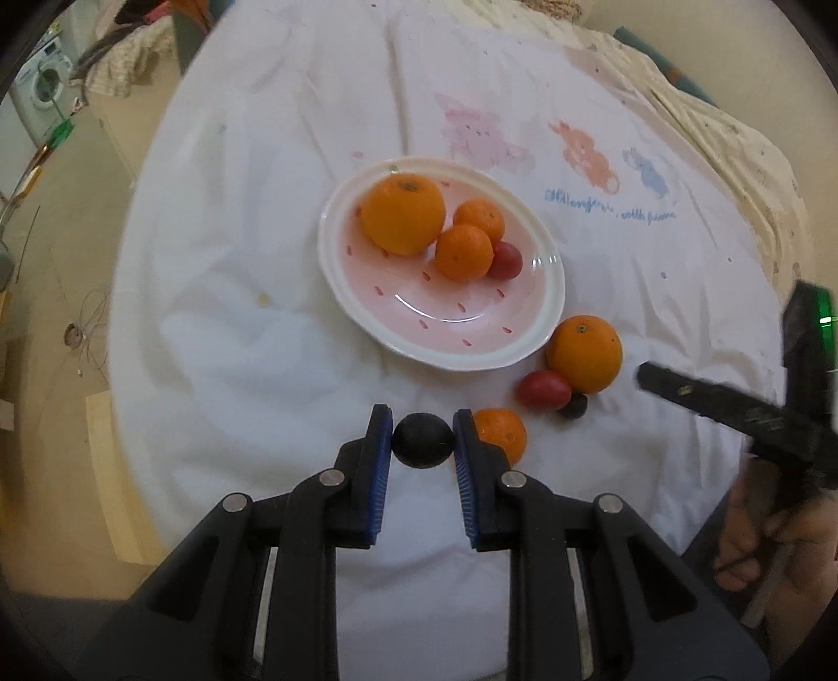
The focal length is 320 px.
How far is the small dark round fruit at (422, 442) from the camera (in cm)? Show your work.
Actual span ≈ 2.0 cm
Opposite edges: (422, 412), (422, 469)
Span in the image = 469 - 412 = 57 px
Depth = focal length · actual span / span in the image = 320 · 2.0 / 57 = 11.2 cm
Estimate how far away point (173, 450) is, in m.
0.144
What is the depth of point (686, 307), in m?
0.303
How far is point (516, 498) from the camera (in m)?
0.069
